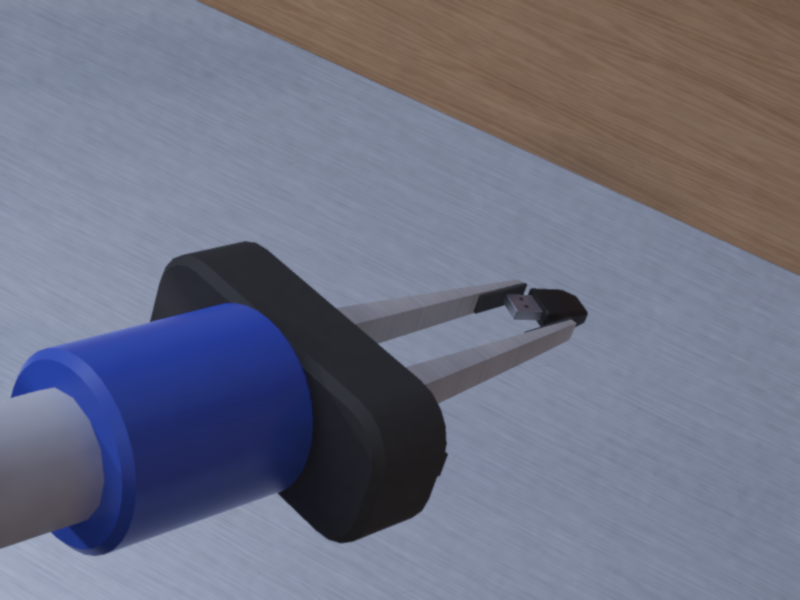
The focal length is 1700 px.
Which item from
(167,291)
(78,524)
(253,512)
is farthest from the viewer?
(253,512)

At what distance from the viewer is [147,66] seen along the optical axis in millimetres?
1053

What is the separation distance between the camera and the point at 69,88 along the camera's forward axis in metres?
1.044

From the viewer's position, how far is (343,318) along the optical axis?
0.589 m

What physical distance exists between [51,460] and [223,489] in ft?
0.202

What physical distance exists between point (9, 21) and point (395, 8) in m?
0.853

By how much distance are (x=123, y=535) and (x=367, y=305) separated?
6.24 inches

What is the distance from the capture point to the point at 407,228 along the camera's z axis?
0.991 meters

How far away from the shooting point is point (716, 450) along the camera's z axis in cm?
91.7

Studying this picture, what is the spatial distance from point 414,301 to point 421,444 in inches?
4.26

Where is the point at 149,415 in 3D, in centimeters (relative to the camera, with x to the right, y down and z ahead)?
(-7.6, 3.5, 51.5)

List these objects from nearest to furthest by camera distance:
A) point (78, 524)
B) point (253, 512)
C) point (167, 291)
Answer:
point (78, 524) → point (167, 291) → point (253, 512)

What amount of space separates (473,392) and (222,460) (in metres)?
0.412

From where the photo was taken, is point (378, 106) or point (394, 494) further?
point (378, 106)

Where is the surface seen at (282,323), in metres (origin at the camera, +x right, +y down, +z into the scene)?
(-0.040, 0.008, 0.575)

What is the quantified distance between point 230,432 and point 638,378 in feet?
1.462

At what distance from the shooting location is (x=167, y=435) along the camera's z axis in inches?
20.38

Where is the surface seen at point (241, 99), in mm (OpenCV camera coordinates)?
(-97, -123, 1040)

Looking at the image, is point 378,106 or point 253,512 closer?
point 253,512

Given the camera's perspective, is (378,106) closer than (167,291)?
No

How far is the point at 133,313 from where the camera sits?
3.152 feet

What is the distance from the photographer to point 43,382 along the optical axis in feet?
1.740

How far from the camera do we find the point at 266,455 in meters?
0.548
